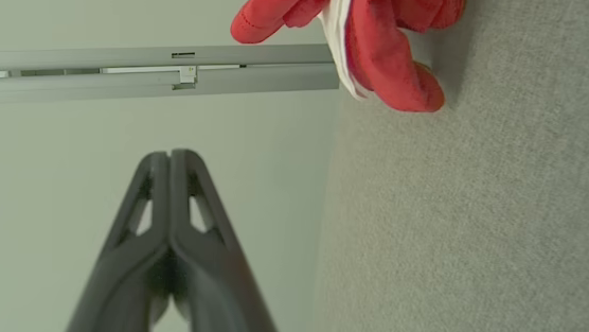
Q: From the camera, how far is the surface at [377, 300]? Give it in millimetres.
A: 326 millimetres
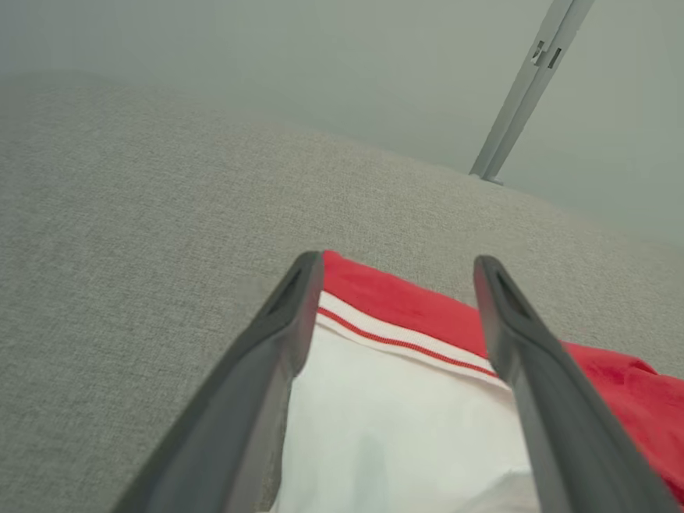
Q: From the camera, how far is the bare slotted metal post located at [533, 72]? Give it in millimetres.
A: 602 millimetres
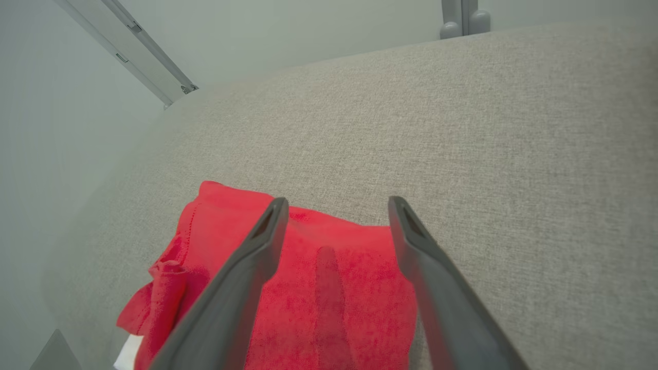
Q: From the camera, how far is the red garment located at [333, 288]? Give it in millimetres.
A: 141 millimetres
